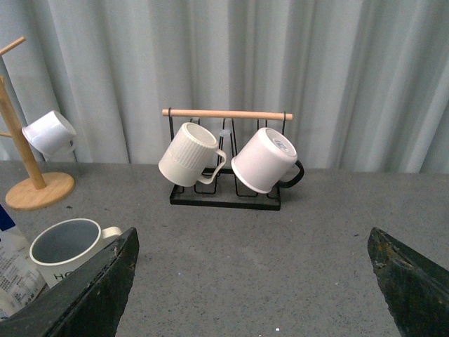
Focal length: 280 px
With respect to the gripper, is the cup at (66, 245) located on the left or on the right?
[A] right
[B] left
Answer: B
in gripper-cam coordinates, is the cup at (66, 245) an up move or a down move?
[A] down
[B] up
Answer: A
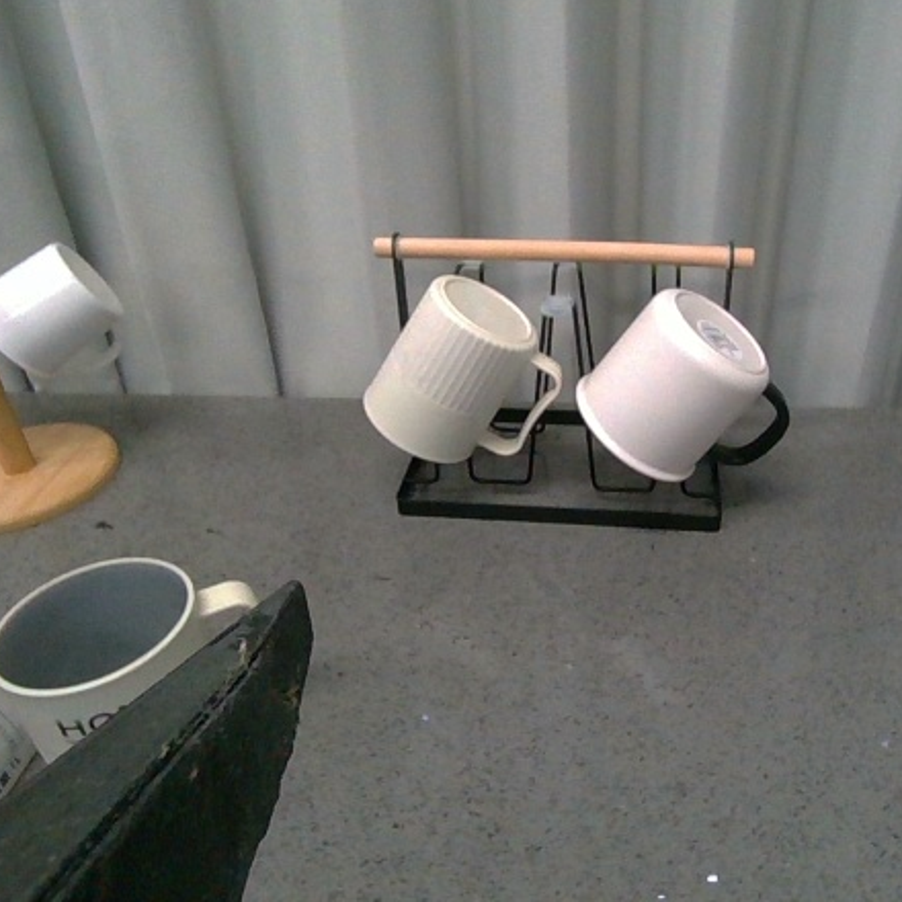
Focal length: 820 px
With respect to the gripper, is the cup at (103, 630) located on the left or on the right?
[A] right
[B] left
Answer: B
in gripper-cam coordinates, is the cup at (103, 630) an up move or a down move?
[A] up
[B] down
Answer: B
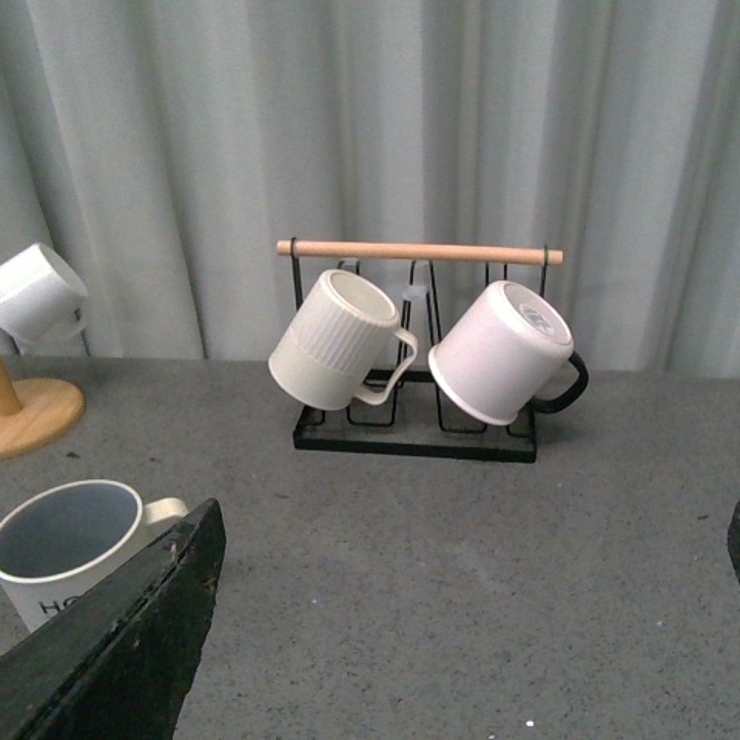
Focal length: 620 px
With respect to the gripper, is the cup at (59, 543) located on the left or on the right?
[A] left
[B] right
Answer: A
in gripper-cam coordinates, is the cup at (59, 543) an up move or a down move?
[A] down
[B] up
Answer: A
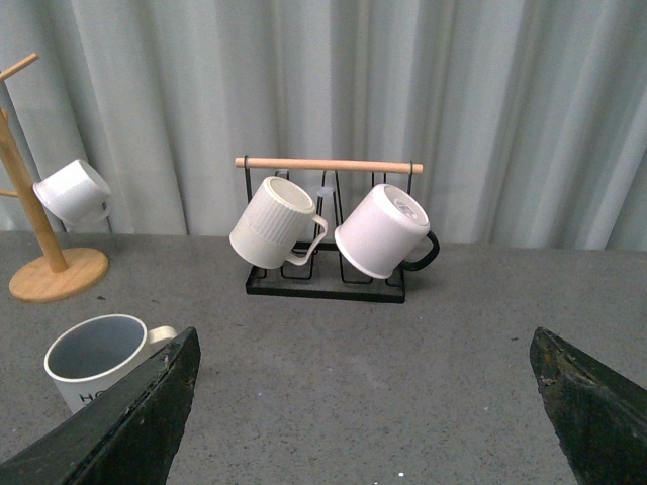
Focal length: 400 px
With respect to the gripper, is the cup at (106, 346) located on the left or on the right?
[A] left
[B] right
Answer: A
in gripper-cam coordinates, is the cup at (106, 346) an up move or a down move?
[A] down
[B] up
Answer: A
